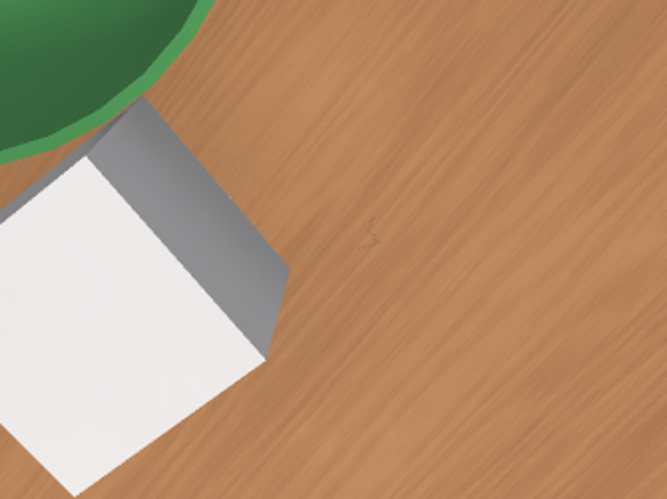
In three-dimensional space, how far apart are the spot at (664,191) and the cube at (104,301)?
0.134 m
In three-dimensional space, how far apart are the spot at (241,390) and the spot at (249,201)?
0.051 m
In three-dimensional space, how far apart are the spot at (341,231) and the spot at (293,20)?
0.051 m
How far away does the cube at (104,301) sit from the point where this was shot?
0.252 m
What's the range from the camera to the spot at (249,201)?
0.300 m
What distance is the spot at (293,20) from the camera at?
0.285 m
